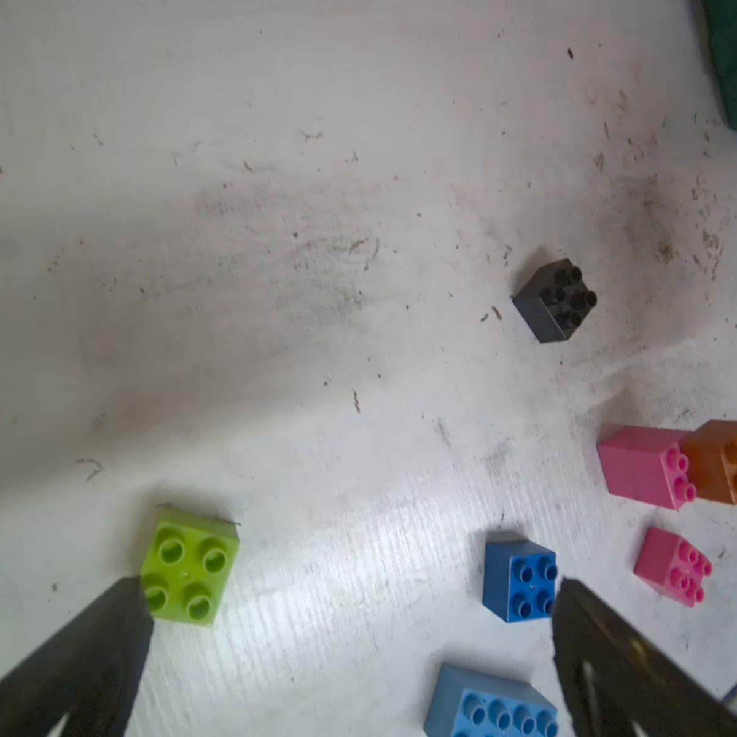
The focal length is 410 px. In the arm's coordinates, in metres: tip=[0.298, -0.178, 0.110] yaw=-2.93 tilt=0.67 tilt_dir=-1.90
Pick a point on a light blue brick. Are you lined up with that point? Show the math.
Light blue brick: pixel (481, 704)
Where the gripper would land if lowered straight down: (269, 508)
Offset right in the image ≈ 0.099 m
Offset up in the image ≈ -0.092 m
Image right, in the arm's axes = (cos(yaw), sin(yaw)) = (cos(-2.93), sin(-2.93)) = (-0.978, -0.210)
Image up, in the arm's axes = (-sin(yaw), cos(yaw)) = (0.210, -0.978)
Move = offset right × image right + offset up × image up = 0.099 × (-0.978, -0.210) + (-0.092) × (0.210, -0.978) = (-0.116, 0.069) m
New position = tip + move = (0.298, -0.178) + (-0.116, 0.069) = (0.182, -0.109) m
Distance to move = √((-0.116)² + 0.069²) = 0.135 m
Lined up (within 0.02 m)? 0.135 ≥ 0.02, so no
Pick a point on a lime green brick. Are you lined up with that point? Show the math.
Lime green brick: pixel (194, 546)
Where the gripper would land if lowered straight down: (269, 508)
Offset right in the image ≈ -0.032 m
Offset up in the image ≈ -0.007 m
Image right, in the arm's axes = (cos(yaw), sin(yaw)) = (cos(-2.93), sin(-2.93)) = (-0.978, -0.210)
Image up, in the arm's axes = (-sin(yaw), cos(yaw)) = (0.210, -0.978)
Move = offset right × image right + offset up × image up = -0.032 × (-0.978, -0.210) + (-0.007) × (0.210, -0.978) = (0.030, 0.014) m
New position = tip + move = (0.298, -0.178) + (0.030, 0.014) = (0.328, -0.164) m
Distance to move = √(0.030² + 0.014²) = 0.033 m
Lined up (within 0.02 m)? 0.033 ≥ 0.02, so no
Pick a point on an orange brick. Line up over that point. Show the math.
Orange brick: pixel (722, 449)
Where the gripper would land if lowered straight down: (269, 508)
Offset right in the image ≈ 0.219 m
Offset up in the image ≈ 0.020 m
Image right, in the arm's axes = (cos(yaw), sin(yaw)) = (cos(-2.93), sin(-2.93)) = (-0.978, -0.210)
Image up, in the arm's axes = (-sin(yaw), cos(yaw)) = (0.210, -0.978)
Move = offset right × image right + offset up × image up = 0.219 × (-0.978, -0.210) + 0.020 × (0.210, -0.978) = (-0.210, -0.066) m
New position = tip + move = (0.298, -0.178) + (-0.210, -0.066) = (0.088, -0.244) m
Distance to move = √((-0.210)² + (-0.066)²) = 0.220 m
Lined up already (within 0.02 m)? 0.220 ≥ 0.02, so no
